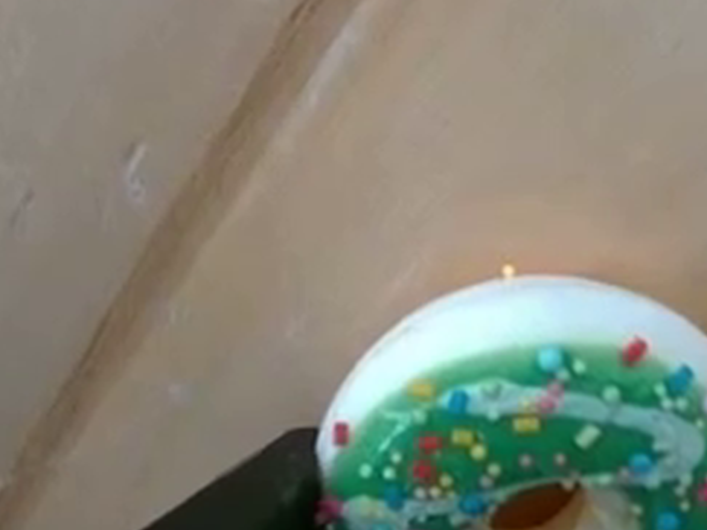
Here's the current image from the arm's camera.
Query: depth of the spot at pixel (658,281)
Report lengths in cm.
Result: 10.0 cm
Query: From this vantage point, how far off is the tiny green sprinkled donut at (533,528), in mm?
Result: 99 mm
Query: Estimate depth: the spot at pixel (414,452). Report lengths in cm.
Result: 8.8 cm
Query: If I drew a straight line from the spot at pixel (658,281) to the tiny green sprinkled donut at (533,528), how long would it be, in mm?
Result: 30 mm
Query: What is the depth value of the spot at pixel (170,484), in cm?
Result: 11.5 cm
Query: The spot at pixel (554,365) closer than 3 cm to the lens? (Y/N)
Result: N
